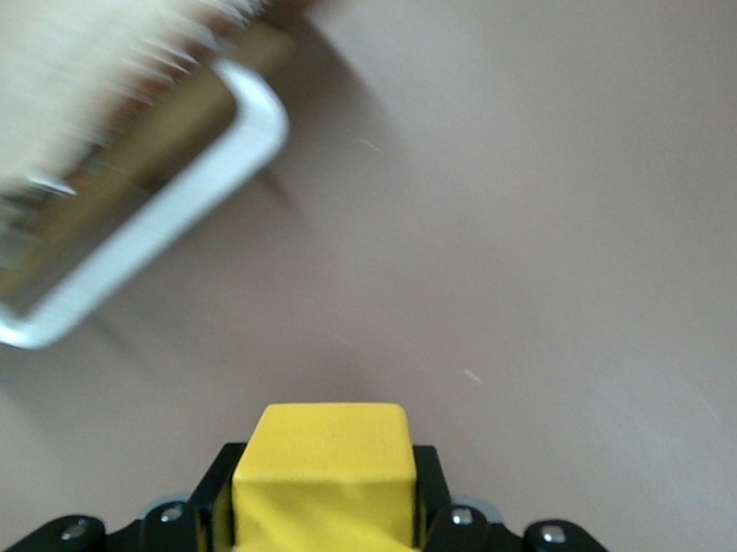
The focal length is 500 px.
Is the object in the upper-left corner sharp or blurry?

Blurry

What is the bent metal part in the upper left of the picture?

A metal handle

Tell me how far into the scene the handle @ (143, 236) sits, measured from the camera. In mm, please.

The handle @ (143, 236) sits about 218 mm away.

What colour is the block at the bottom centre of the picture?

The block is yellow.

